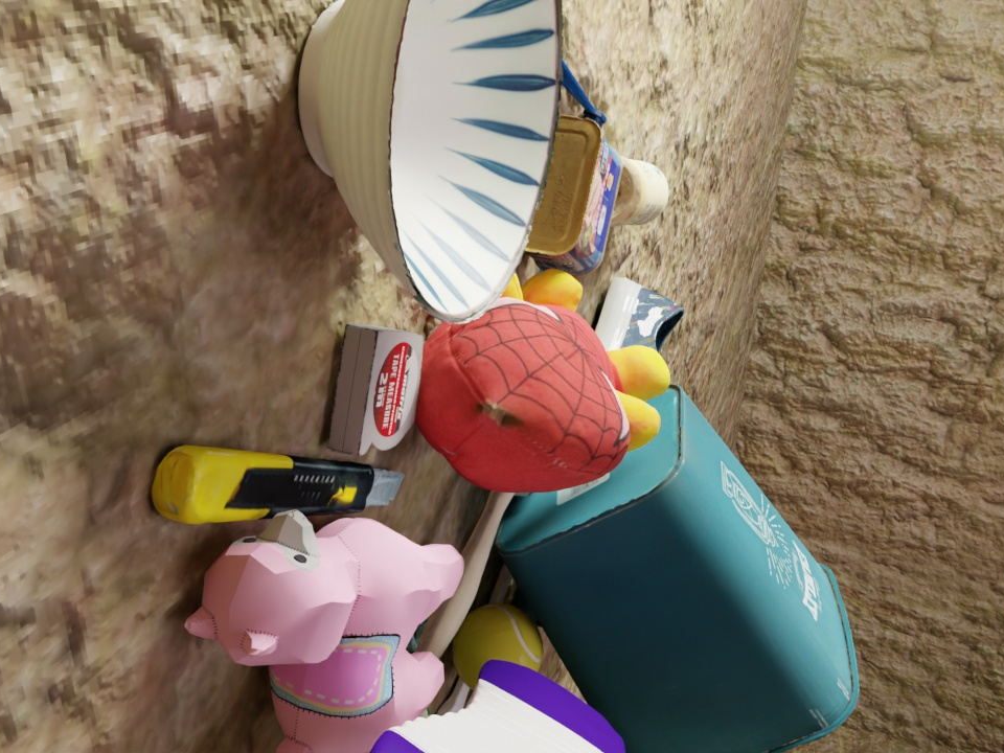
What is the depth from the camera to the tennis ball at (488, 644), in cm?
68.8
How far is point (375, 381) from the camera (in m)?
0.461
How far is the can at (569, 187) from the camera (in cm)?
65.7
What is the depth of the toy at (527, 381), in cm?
57.3
